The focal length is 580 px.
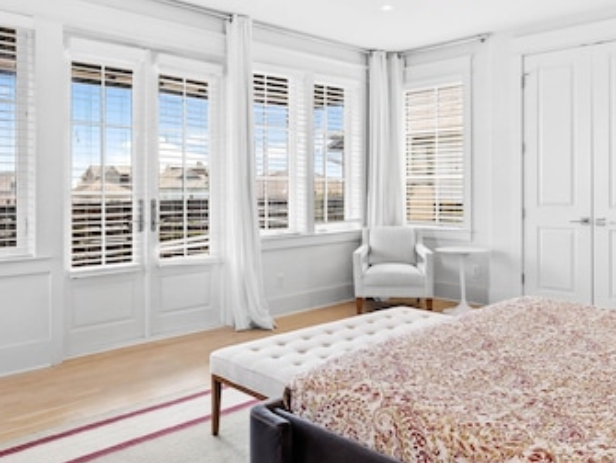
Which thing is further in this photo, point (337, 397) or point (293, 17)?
point (293, 17)

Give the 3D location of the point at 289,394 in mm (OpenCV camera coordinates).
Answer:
(-71, 599, 2191)

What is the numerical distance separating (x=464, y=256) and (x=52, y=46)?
13.3ft

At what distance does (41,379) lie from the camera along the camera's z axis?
3.71 metres

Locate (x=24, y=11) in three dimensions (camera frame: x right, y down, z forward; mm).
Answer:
(-1895, -1473, 3717)

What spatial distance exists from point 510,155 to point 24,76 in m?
4.17

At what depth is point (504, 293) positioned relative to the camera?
5544mm

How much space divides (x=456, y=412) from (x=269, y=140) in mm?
4000

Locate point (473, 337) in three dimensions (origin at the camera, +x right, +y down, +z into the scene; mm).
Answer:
(718, 453, 2561)

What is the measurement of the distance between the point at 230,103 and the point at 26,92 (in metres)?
1.61

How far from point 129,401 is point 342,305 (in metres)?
2.96

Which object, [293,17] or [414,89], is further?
[414,89]

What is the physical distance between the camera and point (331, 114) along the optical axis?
5.97 metres

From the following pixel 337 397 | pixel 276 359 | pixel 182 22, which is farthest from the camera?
pixel 182 22

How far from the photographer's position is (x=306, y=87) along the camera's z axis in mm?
5626

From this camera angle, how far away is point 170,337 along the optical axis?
15.4ft

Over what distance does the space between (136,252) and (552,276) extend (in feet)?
11.8

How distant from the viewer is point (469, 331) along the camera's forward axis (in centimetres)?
264

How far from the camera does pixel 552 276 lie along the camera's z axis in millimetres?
5208

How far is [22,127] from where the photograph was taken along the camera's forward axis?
3.81 meters

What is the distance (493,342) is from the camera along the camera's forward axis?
248 cm

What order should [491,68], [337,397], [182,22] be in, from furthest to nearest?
[491,68] → [182,22] → [337,397]

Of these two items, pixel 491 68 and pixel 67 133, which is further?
pixel 491 68
